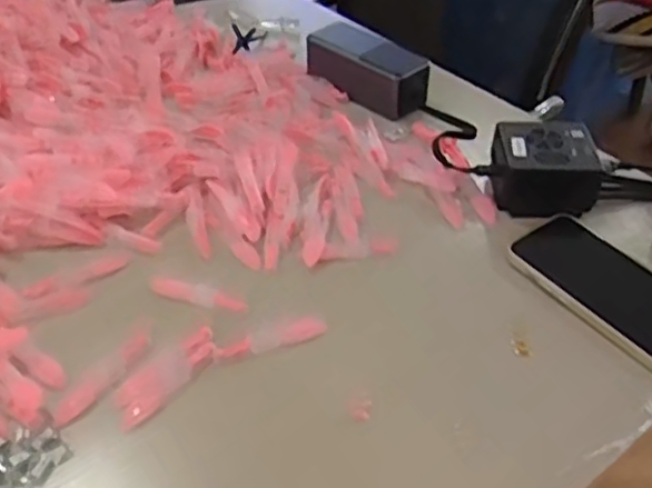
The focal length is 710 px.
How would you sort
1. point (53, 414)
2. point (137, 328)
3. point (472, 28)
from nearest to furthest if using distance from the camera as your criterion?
point (53, 414), point (137, 328), point (472, 28)

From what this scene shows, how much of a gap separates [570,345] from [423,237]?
0.138 meters

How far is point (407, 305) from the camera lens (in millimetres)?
507

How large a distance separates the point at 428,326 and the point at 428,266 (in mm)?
59

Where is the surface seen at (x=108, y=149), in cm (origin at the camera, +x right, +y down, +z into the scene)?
(-17.9, -7.8, 58.9)

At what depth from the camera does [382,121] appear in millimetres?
680

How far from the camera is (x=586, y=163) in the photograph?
0.558 metres

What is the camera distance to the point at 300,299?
0.512 m

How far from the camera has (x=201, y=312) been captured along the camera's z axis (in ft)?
1.645

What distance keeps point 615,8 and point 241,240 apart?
1.303 meters

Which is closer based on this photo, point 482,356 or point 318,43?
point 482,356

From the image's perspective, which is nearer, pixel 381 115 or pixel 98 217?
pixel 98 217

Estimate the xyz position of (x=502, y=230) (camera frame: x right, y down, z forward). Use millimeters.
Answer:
(139, -11, 562)

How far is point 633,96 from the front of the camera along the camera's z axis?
1999 millimetres

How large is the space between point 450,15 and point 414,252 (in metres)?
1.856

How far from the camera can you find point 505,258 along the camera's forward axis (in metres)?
0.534

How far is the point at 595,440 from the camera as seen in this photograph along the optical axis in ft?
1.455

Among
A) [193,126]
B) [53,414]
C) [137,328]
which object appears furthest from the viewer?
[193,126]

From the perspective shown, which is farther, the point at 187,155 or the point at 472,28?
the point at 472,28

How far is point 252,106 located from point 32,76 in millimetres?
213

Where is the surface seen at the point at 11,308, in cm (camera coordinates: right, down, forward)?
(-22.0, 4.5, 50.3)

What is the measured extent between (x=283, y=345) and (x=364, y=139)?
0.754 ft

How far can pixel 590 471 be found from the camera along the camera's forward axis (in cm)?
43.0
